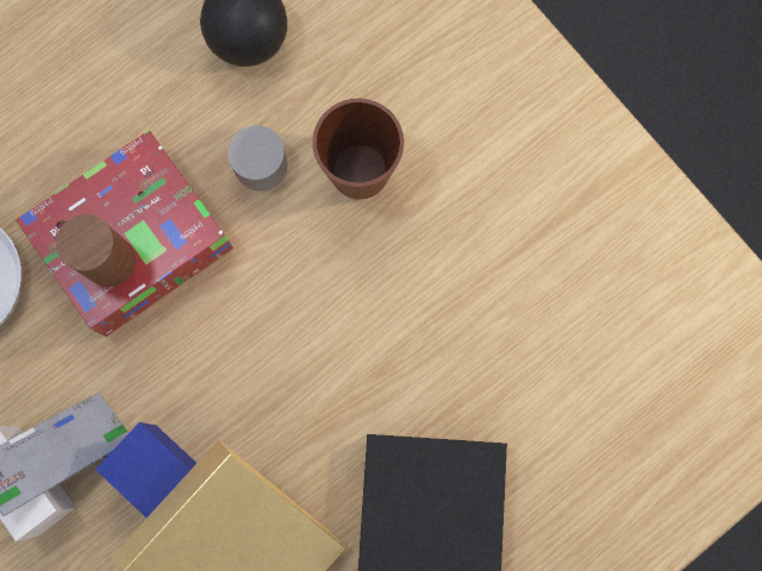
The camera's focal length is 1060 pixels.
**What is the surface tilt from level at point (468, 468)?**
0°.

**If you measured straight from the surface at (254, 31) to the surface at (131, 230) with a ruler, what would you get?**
173 mm.

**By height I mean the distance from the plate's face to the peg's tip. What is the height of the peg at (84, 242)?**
68 mm.

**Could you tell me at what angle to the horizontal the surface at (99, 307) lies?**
0°.

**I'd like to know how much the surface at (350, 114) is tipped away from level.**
82°.

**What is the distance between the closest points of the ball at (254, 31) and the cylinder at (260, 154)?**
50 mm.

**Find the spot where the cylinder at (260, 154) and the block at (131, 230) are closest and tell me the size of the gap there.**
34 mm.

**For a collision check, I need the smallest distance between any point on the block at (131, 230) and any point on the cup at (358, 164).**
86 mm.

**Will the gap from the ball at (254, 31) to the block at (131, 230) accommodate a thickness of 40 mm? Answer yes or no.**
Yes.

